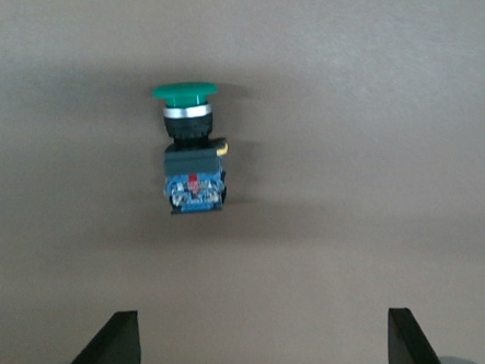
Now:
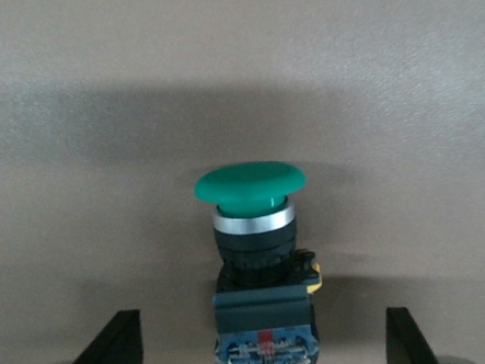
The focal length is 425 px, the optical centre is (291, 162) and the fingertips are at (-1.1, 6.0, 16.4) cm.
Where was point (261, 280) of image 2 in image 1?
[190, 145]
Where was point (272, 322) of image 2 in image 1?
[196, 170]
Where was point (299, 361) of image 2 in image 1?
[212, 194]
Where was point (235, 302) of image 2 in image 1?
[175, 158]
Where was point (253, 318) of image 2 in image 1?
[185, 167]
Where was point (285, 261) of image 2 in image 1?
[204, 136]
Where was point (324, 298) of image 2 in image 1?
[231, 170]
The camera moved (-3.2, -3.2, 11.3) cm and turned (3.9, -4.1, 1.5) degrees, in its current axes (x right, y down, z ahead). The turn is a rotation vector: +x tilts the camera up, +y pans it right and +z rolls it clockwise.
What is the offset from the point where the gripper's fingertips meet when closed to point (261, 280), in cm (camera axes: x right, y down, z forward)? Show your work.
Match in image 1: (190, 145)
Lens distortion: small
Without the rotation = (190, 145) rotated by (-3.9, 4.1, -1.5) degrees = (222, 176)
Shift in y = 176 - 280 = -104 px
Pixels from centre = 176 - 162 = 14 px
Depth = (focal length × move down - pixels from centre × move ahead) / shift = (425 × (-3.2) - 14 × 11.3) / (-104) = (-1360 - 158.2) / (-104) = -1518.2 / (-104) = 14.6 cm
Right of the camera = (x - centre x) × depth / focal length = (261 - 291) × 14.6 / 425 = -1.0 cm
Down from the camera = (y - centre y) × depth / focal length = (280 - 162) × 14.6 / 425 = 4.1 cm
Offset = (right, down, depth) - fingertips = (-1.0, 4.1, 14.6) - (-1.1, 6.0, 16.4) = (0.1, -1.9, -1.8) cm
Between the fingers? no
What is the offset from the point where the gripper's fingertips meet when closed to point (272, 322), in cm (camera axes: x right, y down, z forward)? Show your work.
Match in image 1: (196, 170)
Lens distortion: small
Without the rotation = (196, 170) rotated by (-3.9, 4.1, -1.5) degrees = (228, 201)
Shift in y = 201 - 322 = -121 px
Pixels from centre = 201 - 162 = 39 px
Depth = (focal length × move down - pixels from centre × move ahead) / shift = (425 × (-3.2) - 39 × 11.3) / (-121) = (-1360 - 440.7) / (-121) = -1800.7 / (-121) = 14.9 cm
Right of the camera = (x - centre x) × depth / focal length = (272 - 291) × 14.9 / 425 = -0.7 cm
Down from the camera = (y - centre y) × depth / focal length = (322 - 162) × 14.9 / 425 = 5.6 cm
Offset = (right, down, depth) - fingertips = (-0.7, 5.6, 14.9) - (-1.1, 6.0, 16.4) = (0.4, -0.4, -1.5) cm
Between the fingers? yes
